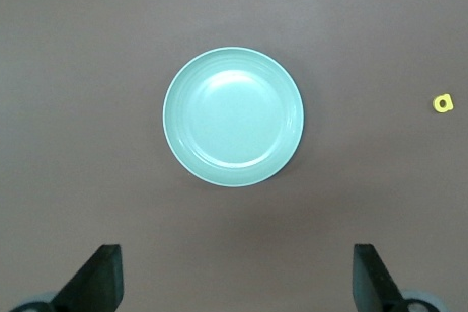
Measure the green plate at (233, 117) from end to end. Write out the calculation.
Actual size ≈ 19.9 cm
Edge pixels: (162, 117), (304, 117)
Size in pixels = 304 − 162 = 142 px
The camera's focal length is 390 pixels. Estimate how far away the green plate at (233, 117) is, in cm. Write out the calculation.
Depth = focal length × actual size / size in pixels = 390 × 19.9 / 142 = 54.7 cm
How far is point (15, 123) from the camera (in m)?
0.584
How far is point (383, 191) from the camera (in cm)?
57.4
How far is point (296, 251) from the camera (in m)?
0.584
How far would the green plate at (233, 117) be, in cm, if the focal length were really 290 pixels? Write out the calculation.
Depth = focal length × actual size / size in pixels = 290 × 19.9 / 142 = 40.6 cm
